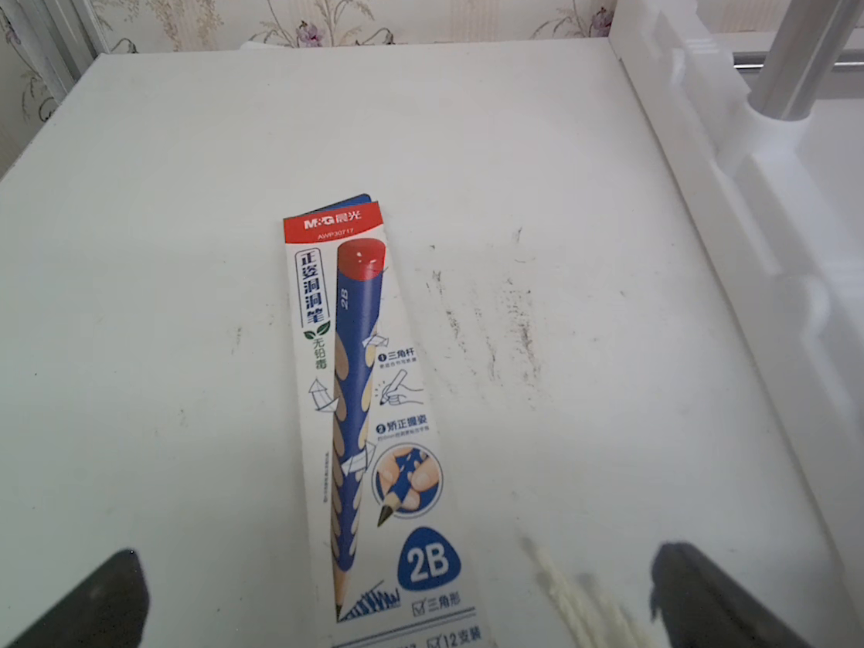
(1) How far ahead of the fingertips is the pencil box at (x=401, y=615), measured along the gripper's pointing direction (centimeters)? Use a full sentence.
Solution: Along where the gripper points, the separation between its tips and the pencil box at (x=401, y=615) is 2.7 centimeters.
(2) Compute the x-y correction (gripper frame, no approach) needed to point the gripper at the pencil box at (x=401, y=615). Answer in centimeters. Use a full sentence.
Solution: To center the pencil box at (x=401, y=615) on the tool axis, the gripper moves 0.1 centimeters left and 5.7 centimeters down.
